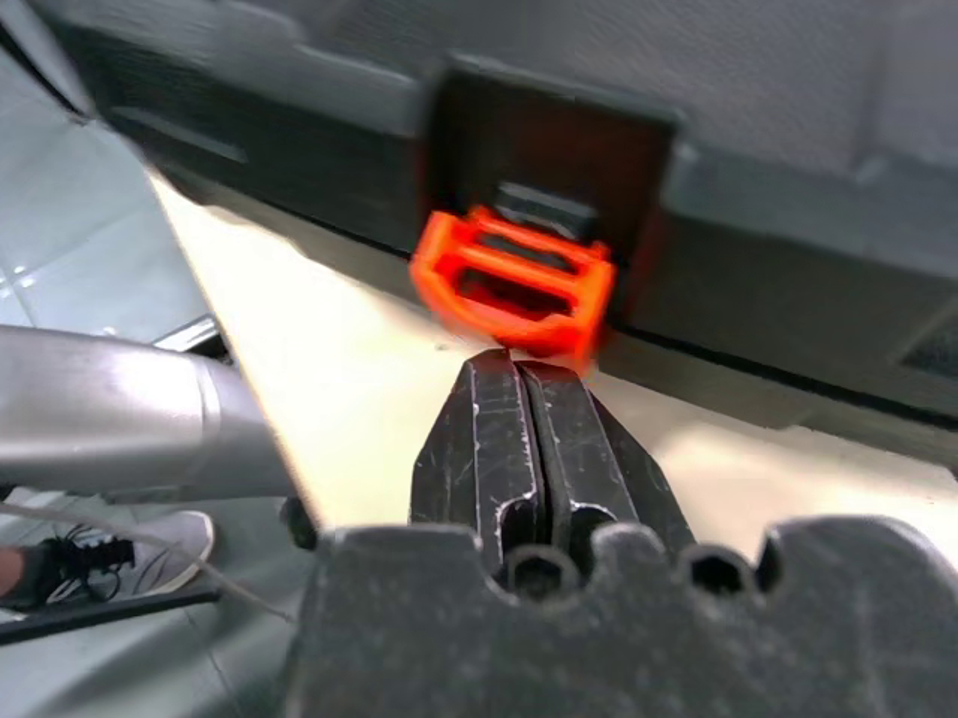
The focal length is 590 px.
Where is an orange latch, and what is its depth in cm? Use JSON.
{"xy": [517, 280], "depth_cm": 8.3}
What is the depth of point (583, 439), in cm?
7.2
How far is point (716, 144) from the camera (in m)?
0.07
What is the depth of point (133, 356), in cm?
34.7
